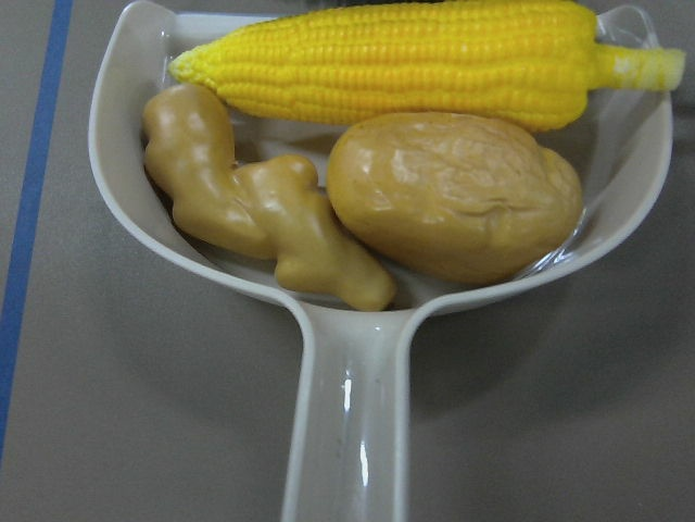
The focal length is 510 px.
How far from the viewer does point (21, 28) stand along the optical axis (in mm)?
270

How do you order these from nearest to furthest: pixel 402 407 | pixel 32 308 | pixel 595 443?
pixel 402 407
pixel 595 443
pixel 32 308

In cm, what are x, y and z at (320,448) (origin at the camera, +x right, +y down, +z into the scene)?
(-0.7, 5.1, 13.9)

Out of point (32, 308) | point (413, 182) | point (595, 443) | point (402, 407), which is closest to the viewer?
point (402, 407)

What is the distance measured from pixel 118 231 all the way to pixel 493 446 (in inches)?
7.35

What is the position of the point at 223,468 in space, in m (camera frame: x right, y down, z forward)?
(-0.049, 0.081, 0.200)

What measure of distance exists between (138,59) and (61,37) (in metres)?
0.070

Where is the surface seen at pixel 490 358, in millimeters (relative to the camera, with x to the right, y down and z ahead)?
(58, 38, 206)

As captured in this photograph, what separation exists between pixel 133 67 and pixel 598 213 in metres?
0.211

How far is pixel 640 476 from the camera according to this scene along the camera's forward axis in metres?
0.191

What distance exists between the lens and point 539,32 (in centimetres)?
17.5

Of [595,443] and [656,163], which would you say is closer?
[656,163]

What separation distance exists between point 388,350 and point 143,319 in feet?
0.401

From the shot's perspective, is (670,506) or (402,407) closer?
(402,407)

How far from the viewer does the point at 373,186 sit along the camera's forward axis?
0.573ft

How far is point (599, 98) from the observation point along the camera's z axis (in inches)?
9.03

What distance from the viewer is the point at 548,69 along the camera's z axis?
0.576 feet

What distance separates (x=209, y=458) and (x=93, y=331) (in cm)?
7.5

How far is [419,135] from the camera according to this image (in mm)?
178

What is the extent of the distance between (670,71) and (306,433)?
6.85 inches

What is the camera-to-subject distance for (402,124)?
182mm

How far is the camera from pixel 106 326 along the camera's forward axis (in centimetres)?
21.9

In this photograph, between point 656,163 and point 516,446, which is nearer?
point 656,163
